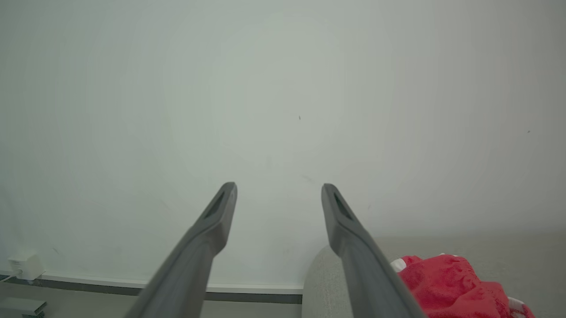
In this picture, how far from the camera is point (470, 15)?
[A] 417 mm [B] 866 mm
[A] 417 mm
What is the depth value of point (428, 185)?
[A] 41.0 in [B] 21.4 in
[B] 21.4 in
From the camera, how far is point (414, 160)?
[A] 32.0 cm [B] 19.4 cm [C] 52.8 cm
[C] 52.8 cm
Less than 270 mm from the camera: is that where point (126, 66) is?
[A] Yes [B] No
[B] No
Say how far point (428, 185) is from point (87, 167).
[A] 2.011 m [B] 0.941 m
[B] 0.941 m
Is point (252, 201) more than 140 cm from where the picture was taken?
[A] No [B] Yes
[A] No
